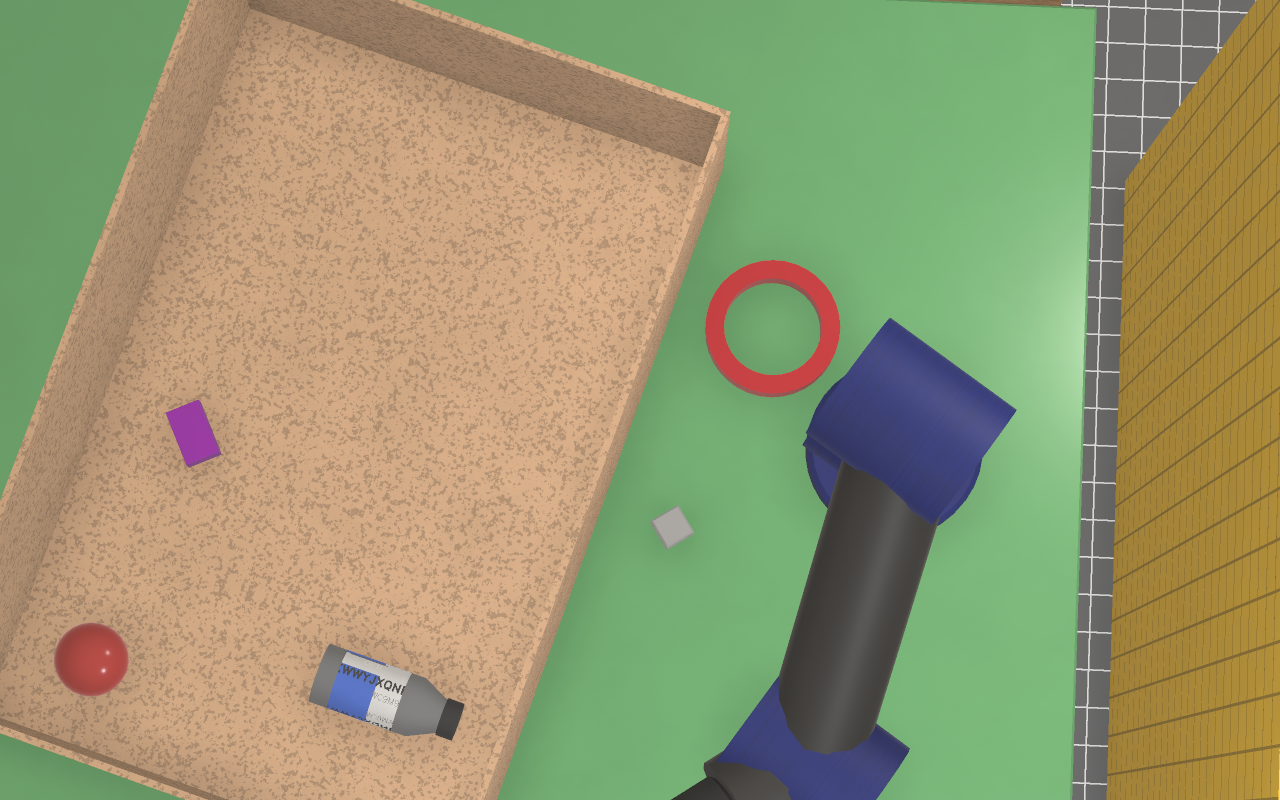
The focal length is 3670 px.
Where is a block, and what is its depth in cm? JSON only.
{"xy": [672, 527], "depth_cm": 283.1}
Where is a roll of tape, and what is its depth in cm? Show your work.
Pixel: (792, 280)
Opposite edges: (772, 260), (772, 396)
Size in the image = 396 − 260 = 136 px
Actual size ≈ 10.7 cm
Depth = focal length × actual size / size in the image = 3670 × 10.7 / 136 = 288.7 cm
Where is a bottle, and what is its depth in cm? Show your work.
Pixel: (383, 695)
Opposite edges: (317, 671), (458, 722)
Size in the image = √((458 − 317)² + (722 − 671)²) = 150 px
Actual size ≈ 11.4 cm
Depth = focal length × actual size / size in the image = 3670 × 11.4 / 150 = 278.9 cm
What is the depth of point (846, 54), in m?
2.902
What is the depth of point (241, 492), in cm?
285.5
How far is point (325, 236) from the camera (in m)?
2.880
